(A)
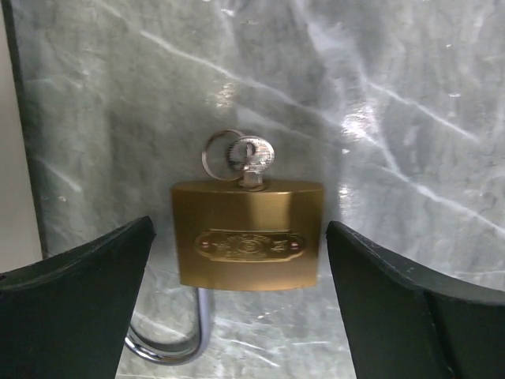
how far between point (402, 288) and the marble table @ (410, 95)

Straight line: 9.1 cm.

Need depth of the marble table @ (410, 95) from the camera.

Roughly 13.0 cm from the viewpoint.

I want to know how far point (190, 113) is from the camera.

I'd say 13.5 cm.

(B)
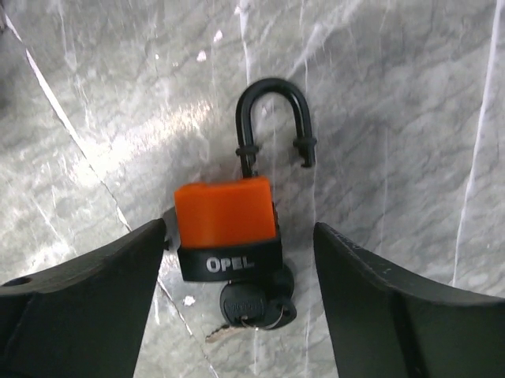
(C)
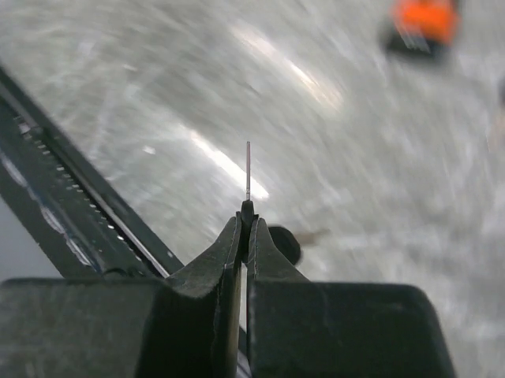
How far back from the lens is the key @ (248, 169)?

That's 32.5 cm.

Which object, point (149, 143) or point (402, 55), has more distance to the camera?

Point (149, 143) is further.

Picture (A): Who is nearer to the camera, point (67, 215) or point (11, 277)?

Closer: point (11, 277)

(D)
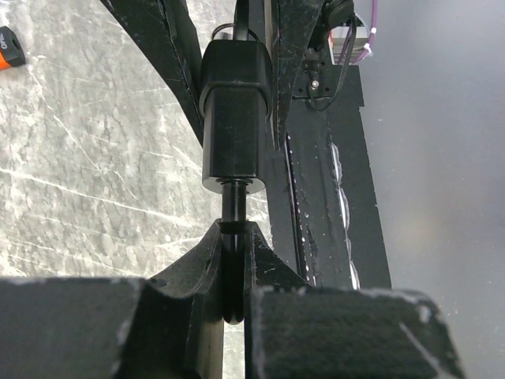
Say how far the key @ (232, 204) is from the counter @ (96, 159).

About 34.7 cm, straight-line.

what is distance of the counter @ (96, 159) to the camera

I'd estimate 39.3 cm.

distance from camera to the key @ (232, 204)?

About 10.8 cm.

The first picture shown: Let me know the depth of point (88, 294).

Roughly 9.3 cm.

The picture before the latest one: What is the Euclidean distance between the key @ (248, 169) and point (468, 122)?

Best guess: 20.0 cm.

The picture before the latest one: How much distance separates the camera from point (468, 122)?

25.2 cm, roughly.

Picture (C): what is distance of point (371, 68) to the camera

Its depth is about 27.9 cm.

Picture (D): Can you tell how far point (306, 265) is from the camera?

Roughly 41.2 cm.

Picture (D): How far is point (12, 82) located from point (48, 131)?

roughly 8.0 cm

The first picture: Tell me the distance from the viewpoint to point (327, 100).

13.2 cm, roughly.

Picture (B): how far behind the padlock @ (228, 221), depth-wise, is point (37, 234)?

Looks like 2.4 cm.

